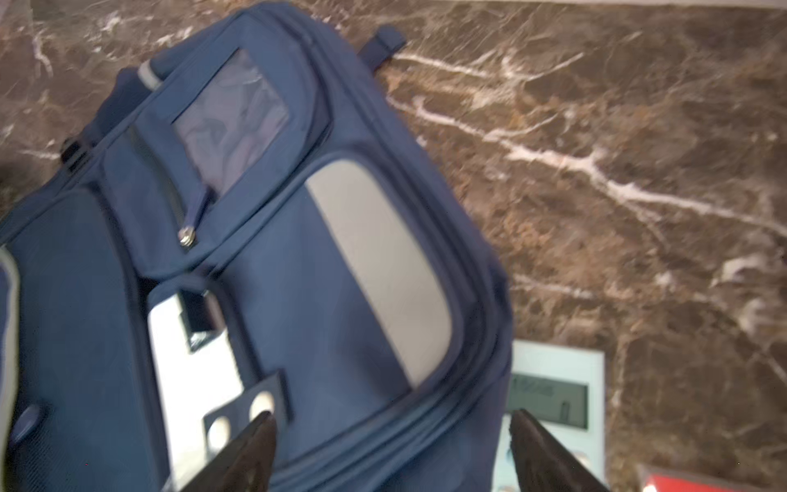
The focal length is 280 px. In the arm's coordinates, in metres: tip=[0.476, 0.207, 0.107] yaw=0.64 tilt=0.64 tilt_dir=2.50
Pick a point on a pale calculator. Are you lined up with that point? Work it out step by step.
Pale calculator: at (553, 383)
Going straight down, the gripper lands at: (402, 375)
Offset right in the picture ~ 0.078 m
Offset up in the picture ~ -0.014 m
Picture right, in the arm's axes = (cos(yaw), sin(yaw)) = (cos(0.64), sin(0.64)) = (0.802, 0.597)
Picture up, in the arm's axes = (-sin(yaw), cos(yaw)) = (-0.597, 0.802)
Move = offset right * picture right + offset up * picture up = 0.078 * (0.802, 0.597) + (-0.014) * (-0.597, 0.802) = (0.071, 0.035) m
New position = tip + move = (0.476, 0.207) + (0.071, 0.035) = (0.547, 0.242) m
Distance to move = sqrt(0.071**2 + 0.035**2) = 0.079 m
Lined up (within 0.02 m)? 0.079 >= 0.02, so no
